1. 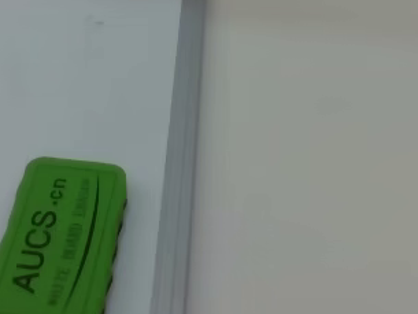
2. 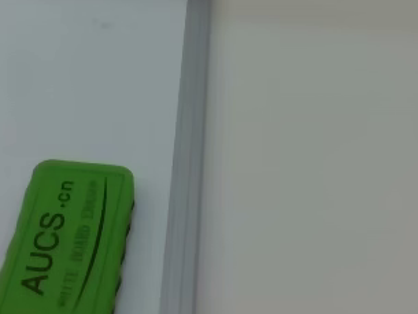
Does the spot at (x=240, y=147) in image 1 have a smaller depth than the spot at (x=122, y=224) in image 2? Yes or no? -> no
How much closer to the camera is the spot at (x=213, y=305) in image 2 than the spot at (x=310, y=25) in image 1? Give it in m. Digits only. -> 0.161
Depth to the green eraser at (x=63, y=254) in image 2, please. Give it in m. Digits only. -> 0.428
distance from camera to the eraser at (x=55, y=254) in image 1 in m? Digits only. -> 0.426
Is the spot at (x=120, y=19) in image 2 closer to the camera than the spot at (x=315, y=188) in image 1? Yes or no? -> no
